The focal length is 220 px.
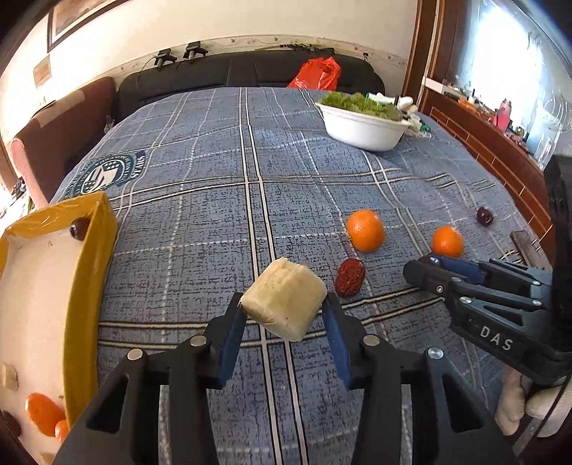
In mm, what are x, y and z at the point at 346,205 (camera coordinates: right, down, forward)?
(63, -36, 216)

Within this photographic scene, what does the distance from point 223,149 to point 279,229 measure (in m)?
0.162

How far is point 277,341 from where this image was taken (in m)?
0.132

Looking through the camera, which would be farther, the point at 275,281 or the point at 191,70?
the point at 191,70

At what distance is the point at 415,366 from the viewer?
6.1 cm

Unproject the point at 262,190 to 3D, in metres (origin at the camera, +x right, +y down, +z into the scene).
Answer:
(-0.023, -0.051, 0.219)

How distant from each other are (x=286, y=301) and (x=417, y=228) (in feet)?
0.602

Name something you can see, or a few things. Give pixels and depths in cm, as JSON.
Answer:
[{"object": "pale chunk", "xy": [284, 299], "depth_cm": 9.3}, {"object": "bench", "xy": [200, 200], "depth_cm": 21.0}]

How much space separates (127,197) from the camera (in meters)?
0.212

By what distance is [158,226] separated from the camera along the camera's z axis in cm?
18.7

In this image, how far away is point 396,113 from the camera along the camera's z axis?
0.919 feet

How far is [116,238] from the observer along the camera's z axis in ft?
0.573

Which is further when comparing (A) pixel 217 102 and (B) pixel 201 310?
(A) pixel 217 102

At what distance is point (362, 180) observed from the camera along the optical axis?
0.819 ft

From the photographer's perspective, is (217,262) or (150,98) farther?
(150,98)

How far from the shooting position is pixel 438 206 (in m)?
0.227

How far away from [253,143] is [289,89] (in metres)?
0.345

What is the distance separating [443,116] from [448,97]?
0.128 m
